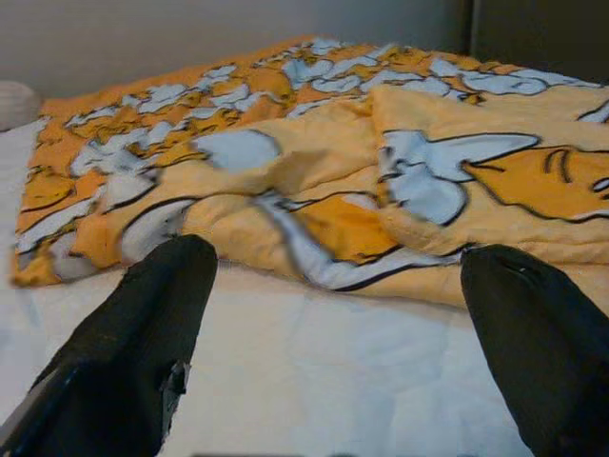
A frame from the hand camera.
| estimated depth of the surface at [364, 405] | 273 mm |
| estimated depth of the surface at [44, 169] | 688 mm |
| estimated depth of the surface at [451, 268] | 319 mm |
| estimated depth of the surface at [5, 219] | 579 mm |
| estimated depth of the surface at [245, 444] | 261 mm |
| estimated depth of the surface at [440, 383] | 281 mm |
